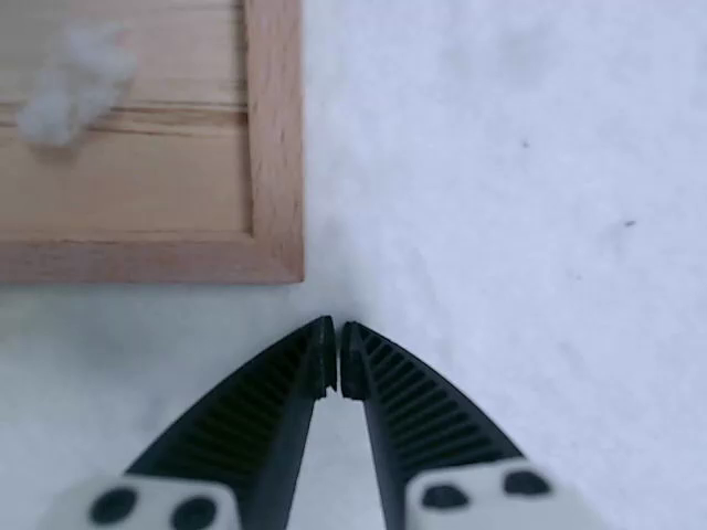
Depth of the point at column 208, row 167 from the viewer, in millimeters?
Close to 106 mm.

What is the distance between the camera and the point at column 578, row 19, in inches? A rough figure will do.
4 in.

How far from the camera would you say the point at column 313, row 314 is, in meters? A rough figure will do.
Its depth is about 0.12 m.

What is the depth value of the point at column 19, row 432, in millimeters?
Approximately 129 mm.

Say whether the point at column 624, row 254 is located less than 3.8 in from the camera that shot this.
No.

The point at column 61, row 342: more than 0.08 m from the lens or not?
Yes.

